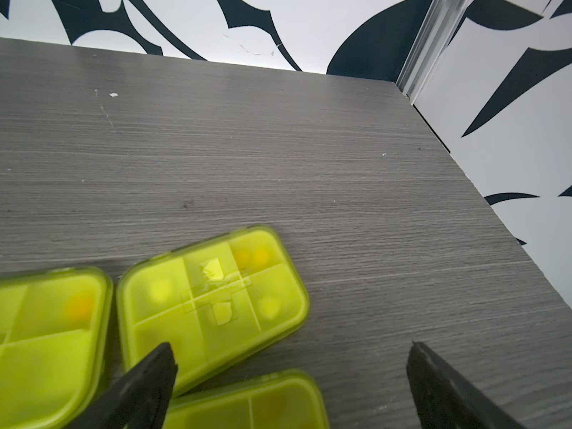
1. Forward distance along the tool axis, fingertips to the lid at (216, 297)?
3.7cm
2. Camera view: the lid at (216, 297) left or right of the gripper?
left
